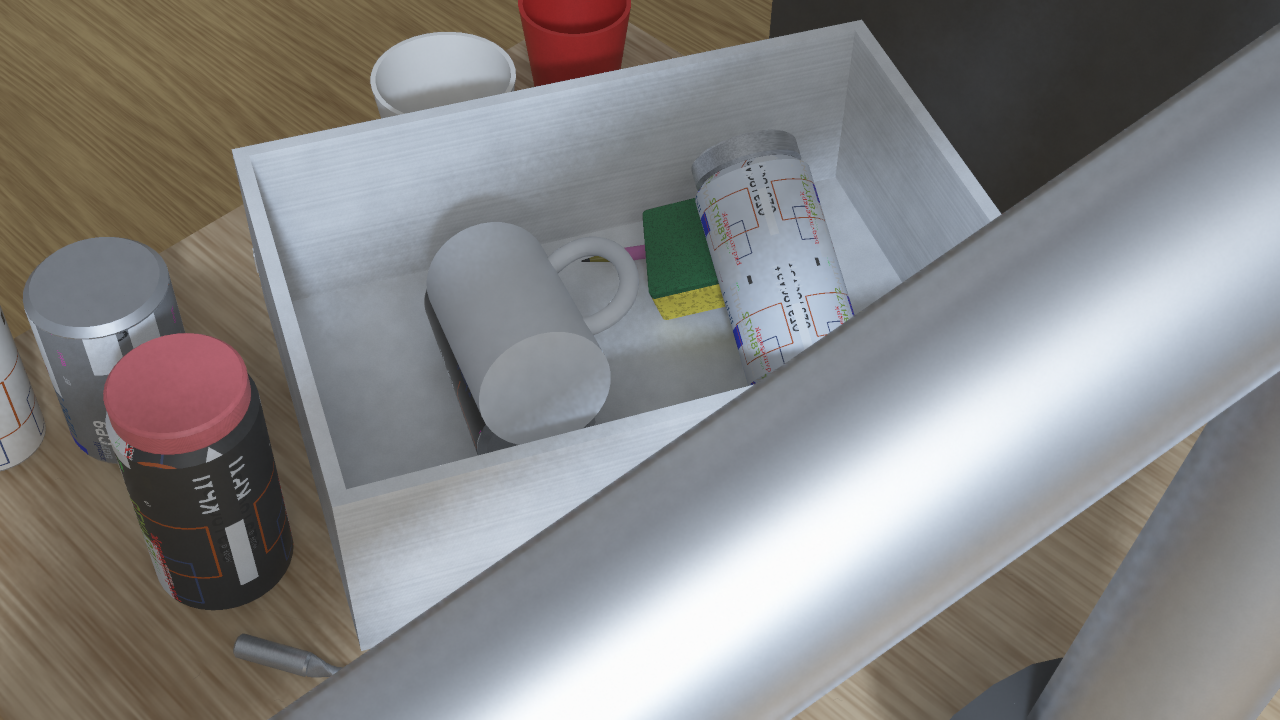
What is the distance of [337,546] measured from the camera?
81.2 cm

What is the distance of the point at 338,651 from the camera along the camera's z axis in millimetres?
845

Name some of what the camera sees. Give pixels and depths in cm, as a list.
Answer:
- mug (526, 327): 78.7 cm
- jar (769, 248): 89.6 cm

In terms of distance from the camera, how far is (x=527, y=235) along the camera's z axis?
869 millimetres

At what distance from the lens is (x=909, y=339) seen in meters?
0.36

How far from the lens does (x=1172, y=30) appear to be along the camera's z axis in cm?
114.6

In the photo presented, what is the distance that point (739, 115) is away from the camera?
3.345 feet

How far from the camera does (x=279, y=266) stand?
0.86 metres

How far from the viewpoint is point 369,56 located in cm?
240.6

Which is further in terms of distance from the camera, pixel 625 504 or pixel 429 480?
pixel 429 480

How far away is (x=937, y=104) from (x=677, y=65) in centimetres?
43.2

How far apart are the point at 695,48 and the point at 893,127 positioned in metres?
1.49

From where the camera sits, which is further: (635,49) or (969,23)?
(969,23)

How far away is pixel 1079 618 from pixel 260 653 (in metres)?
0.42

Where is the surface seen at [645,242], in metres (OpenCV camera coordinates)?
(0.003, -0.070, 0.996)

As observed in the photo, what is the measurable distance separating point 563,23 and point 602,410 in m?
0.30

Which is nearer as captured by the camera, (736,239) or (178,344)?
(178,344)

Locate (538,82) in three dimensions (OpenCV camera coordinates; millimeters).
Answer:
(-67, -182, 1097)
